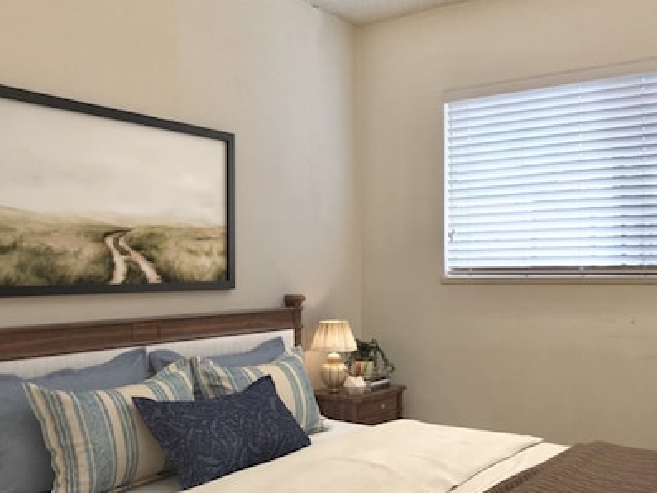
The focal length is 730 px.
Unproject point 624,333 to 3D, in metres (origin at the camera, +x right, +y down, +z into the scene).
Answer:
(1.45, 0.42, 3.51)

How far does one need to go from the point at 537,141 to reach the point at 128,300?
87.3 inches

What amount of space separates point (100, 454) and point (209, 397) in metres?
0.55

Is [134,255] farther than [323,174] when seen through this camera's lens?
No

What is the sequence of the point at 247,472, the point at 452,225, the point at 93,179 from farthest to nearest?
the point at 452,225 → the point at 93,179 → the point at 247,472

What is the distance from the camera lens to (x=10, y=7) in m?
2.71

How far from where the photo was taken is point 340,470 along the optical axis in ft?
7.40

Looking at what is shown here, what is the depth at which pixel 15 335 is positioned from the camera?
2.59 m

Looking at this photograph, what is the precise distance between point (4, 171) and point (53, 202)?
21 centimetres

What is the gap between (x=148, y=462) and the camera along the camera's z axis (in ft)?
7.87

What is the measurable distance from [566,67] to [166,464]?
8.94ft

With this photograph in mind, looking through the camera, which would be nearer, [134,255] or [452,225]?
[134,255]

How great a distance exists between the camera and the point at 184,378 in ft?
8.85

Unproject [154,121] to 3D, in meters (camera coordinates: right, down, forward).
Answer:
(-0.75, -0.54, 3.19)

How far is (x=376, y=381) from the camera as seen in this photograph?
4.01 meters

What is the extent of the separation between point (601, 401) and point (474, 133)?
62.2 inches

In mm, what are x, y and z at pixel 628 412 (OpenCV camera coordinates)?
(1462, 811, 3500)

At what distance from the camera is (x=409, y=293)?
4.25 m

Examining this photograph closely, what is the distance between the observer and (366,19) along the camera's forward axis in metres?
4.34

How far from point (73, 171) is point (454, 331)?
2.20 meters

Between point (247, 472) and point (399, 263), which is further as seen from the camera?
point (399, 263)

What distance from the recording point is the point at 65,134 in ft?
9.36

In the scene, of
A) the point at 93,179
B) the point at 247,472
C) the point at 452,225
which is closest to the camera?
the point at 247,472
